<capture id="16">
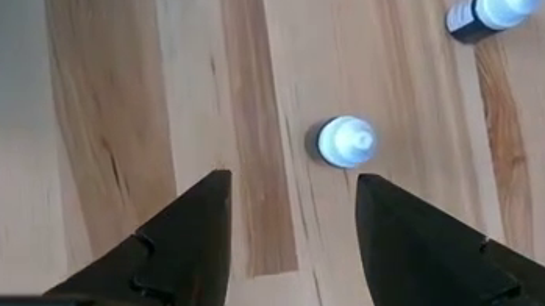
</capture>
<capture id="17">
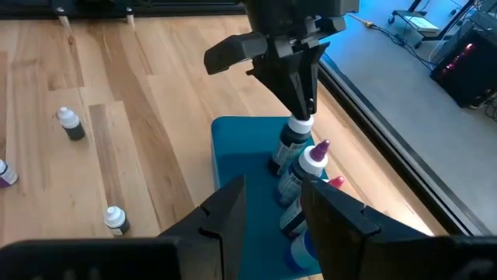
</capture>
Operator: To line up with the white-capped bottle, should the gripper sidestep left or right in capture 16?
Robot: right
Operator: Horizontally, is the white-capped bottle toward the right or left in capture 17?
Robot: left
